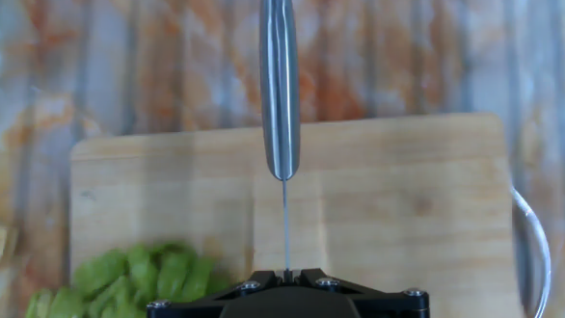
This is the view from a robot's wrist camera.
Estimate the distance between the camera and pixel 371,280.
=> 32.6 cm from the camera.
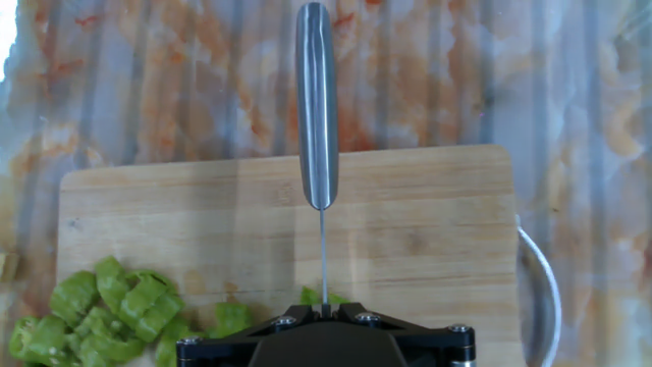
Estimate the distance between the camera and pixel 276,304.
=> 32.9 cm from the camera.
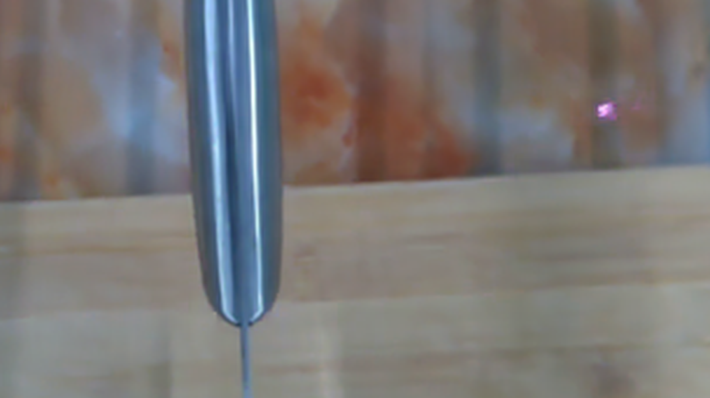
Estimate the distance between the camera and pixel 443,285.
=> 34.3 cm from the camera.
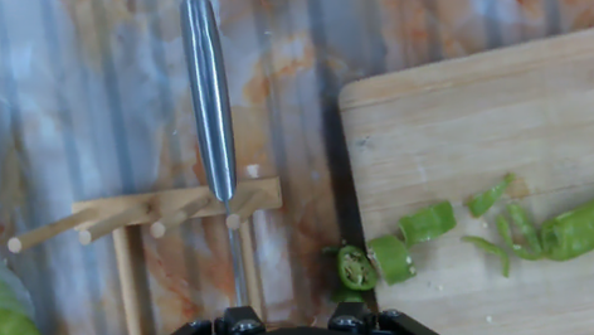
Estimate the distance between the camera and pixel 470,228.
=> 39.2 cm from the camera.
